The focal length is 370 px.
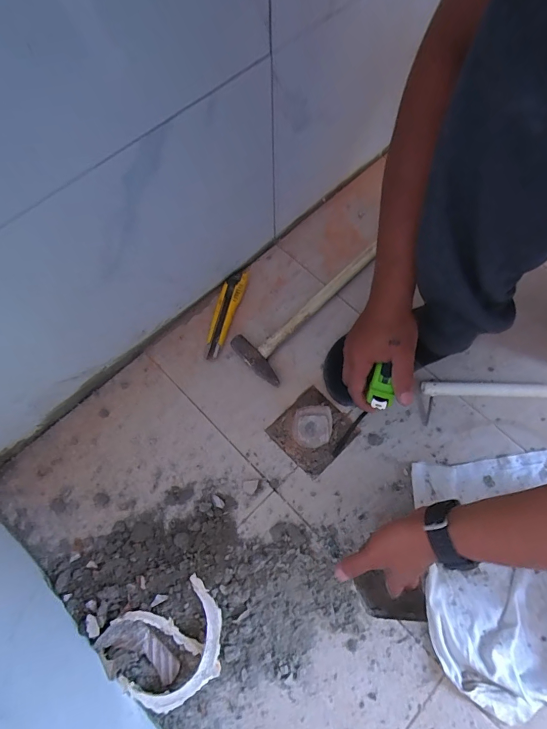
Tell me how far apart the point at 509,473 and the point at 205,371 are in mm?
473

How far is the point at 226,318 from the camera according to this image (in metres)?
0.607

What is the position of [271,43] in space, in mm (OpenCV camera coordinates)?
(-2, -330, 394)

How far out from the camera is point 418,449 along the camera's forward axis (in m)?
0.534

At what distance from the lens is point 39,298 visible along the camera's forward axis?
0.420 metres

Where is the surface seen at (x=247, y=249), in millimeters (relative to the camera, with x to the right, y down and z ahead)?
(-43, -194, 636)

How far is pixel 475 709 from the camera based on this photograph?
0.420 meters

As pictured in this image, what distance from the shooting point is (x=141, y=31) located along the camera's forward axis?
0.287 m

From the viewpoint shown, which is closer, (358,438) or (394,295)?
(394,295)

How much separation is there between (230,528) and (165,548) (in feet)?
0.291

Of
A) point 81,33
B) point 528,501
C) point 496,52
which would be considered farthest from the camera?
point 528,501

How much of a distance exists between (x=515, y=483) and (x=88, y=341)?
627 millimetres

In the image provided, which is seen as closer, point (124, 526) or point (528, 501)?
point (528, 501)

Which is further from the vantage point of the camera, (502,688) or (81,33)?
(502,688)

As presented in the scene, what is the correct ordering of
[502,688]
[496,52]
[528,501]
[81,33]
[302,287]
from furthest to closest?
1. [302,287]
2. [502,688]
3. [528,501]
4. [81,33]
5. [496,52]

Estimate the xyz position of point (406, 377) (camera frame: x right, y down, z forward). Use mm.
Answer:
(158, 16, 433)

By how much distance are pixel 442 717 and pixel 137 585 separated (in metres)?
0.399

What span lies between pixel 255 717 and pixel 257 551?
0.584 ft

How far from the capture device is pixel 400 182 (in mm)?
397

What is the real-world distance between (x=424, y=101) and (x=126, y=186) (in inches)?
11.82

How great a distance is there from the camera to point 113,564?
0.480 metres

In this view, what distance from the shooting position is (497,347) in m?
0.598

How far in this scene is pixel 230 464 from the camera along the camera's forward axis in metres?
0.536
